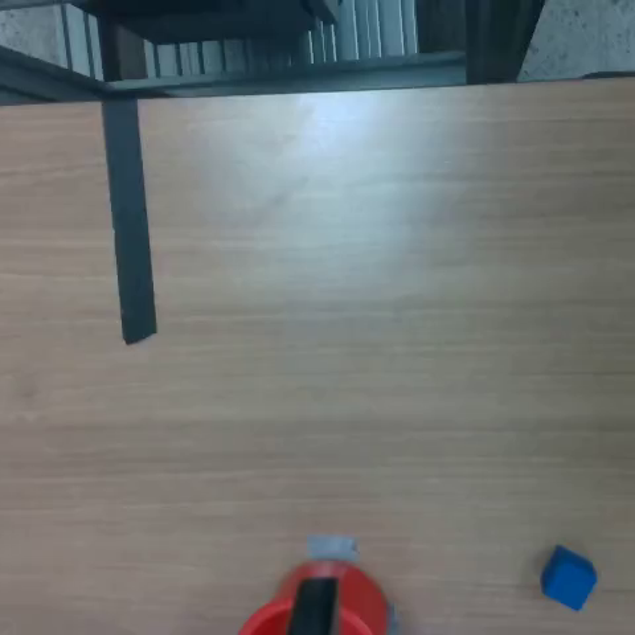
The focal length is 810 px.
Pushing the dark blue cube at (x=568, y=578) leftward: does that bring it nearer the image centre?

yes

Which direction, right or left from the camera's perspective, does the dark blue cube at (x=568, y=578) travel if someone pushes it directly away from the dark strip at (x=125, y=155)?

right

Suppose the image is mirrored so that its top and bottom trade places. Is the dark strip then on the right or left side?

left

